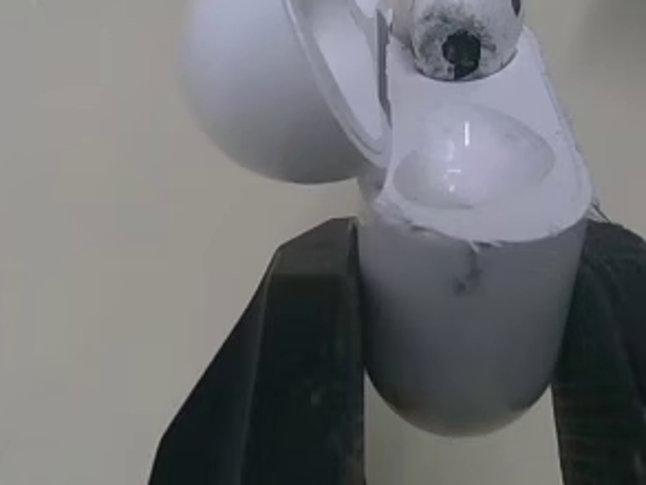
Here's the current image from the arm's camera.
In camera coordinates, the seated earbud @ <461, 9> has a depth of 3.1 in.
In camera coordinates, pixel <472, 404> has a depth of 3.1 in.
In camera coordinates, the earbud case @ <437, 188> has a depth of 2.8 in.
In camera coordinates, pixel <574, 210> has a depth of 2.8 in.
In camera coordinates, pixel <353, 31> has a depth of 3.2 in.
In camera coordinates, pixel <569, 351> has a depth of 3.1 in.
